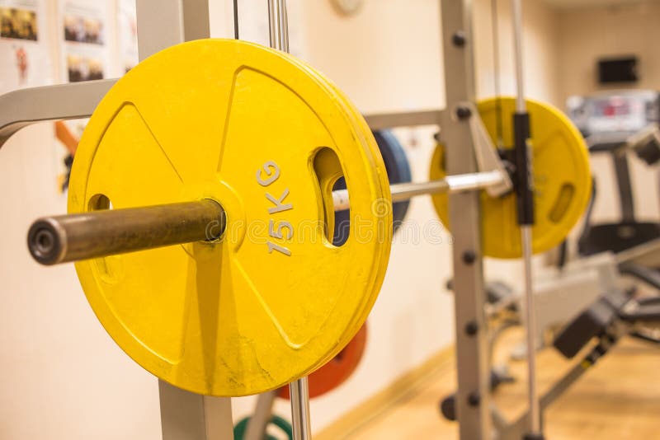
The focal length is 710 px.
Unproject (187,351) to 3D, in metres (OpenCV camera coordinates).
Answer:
(-0.17, 0.16, 0.85)

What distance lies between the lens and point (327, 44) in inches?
116

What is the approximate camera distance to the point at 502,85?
5109 mm

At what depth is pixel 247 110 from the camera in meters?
0.80

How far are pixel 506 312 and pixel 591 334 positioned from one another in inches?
49.9

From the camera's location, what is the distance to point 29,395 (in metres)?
1.63

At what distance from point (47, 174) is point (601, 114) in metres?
6.01

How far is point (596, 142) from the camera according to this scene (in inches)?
153

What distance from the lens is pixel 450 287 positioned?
8.44 ft

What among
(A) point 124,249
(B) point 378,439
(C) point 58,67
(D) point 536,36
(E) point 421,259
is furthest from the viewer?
(D) point 536,36

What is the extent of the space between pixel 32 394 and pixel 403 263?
2234mm

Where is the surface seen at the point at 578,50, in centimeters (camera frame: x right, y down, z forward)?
(246, -168, 702)

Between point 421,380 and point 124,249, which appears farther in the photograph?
point 421,380

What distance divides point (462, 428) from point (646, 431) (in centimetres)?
139

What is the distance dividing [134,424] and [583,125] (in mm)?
5791

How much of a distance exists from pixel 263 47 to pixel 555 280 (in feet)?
12.6

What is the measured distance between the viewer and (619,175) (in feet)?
15.0

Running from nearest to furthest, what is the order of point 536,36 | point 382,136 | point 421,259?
point 382,136, point 421,259, point 536,36

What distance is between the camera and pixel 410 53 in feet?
12.4

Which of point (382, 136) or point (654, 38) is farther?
point (654, 38)

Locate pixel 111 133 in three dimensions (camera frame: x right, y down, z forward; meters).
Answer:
(-0.27, -0.11, 0.87)

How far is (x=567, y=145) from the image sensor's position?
6.36 feet
